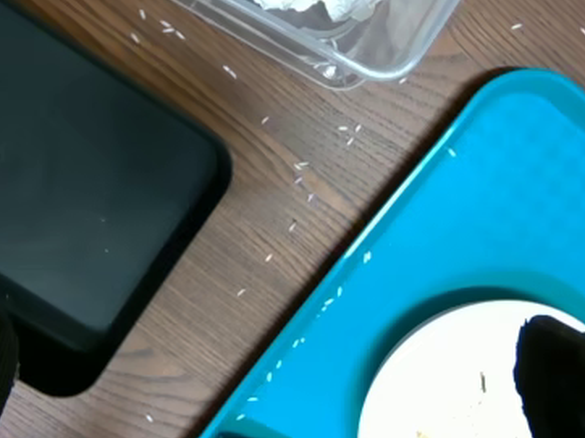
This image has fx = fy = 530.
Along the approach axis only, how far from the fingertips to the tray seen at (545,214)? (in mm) 229 millimeters
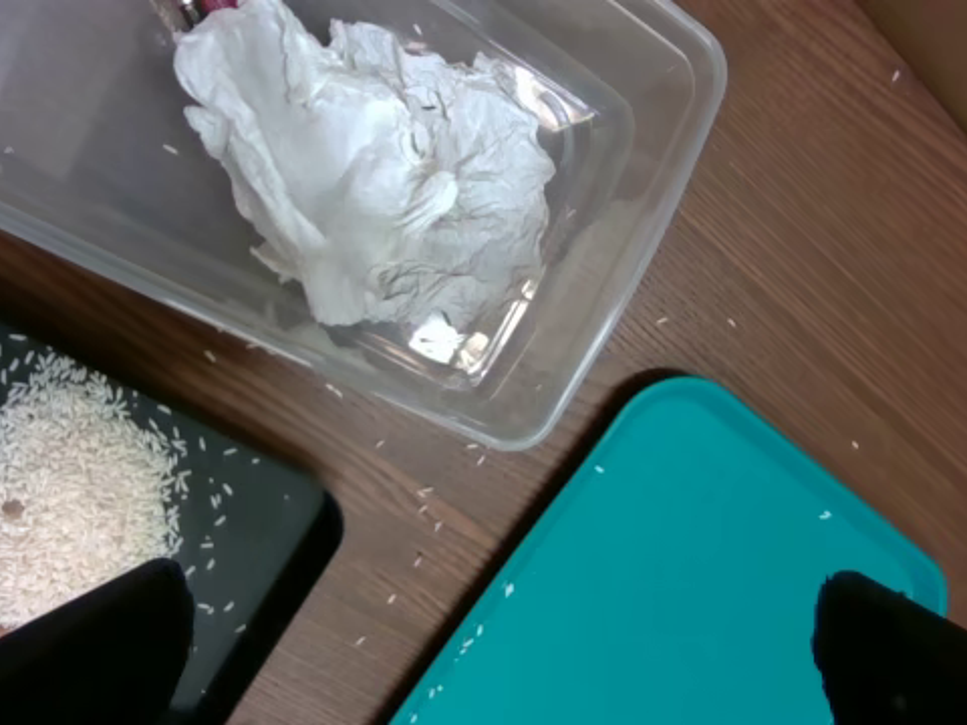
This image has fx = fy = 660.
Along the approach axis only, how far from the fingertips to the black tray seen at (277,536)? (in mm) 199 millimeters
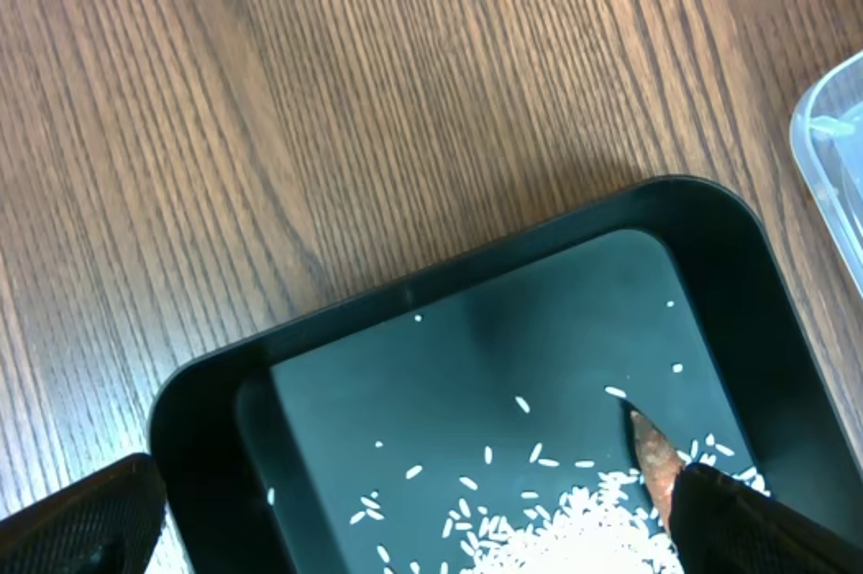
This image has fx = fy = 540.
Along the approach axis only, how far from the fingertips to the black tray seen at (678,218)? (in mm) 91 millimeters
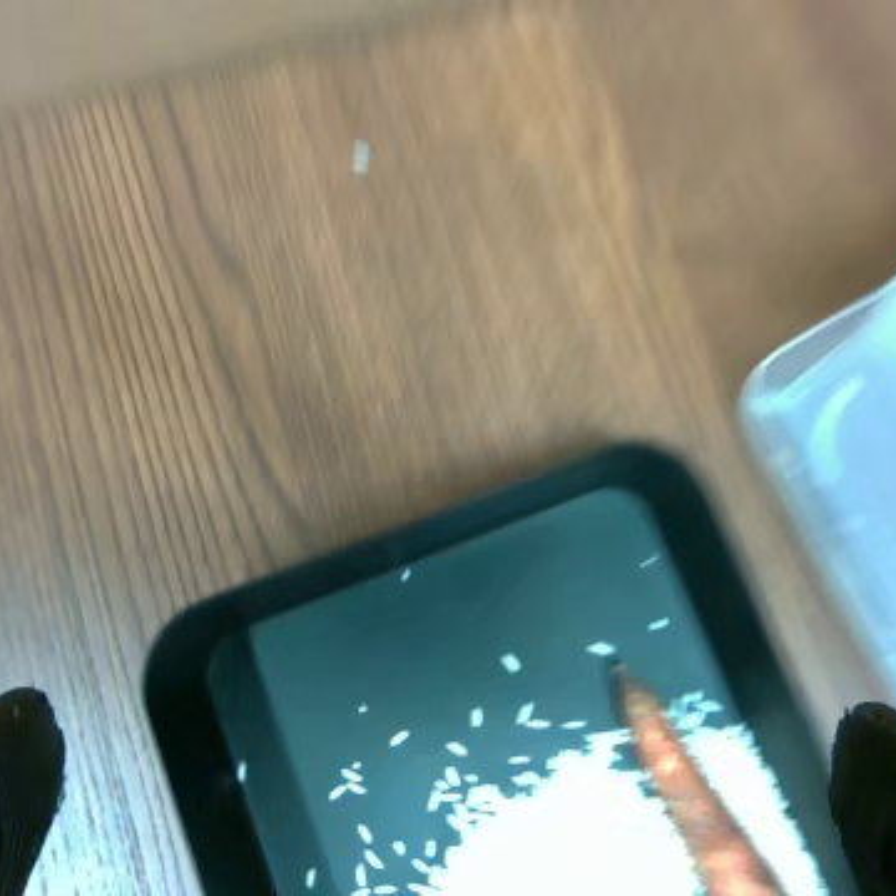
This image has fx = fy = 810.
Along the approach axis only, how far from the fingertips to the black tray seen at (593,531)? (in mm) 179 millimeters
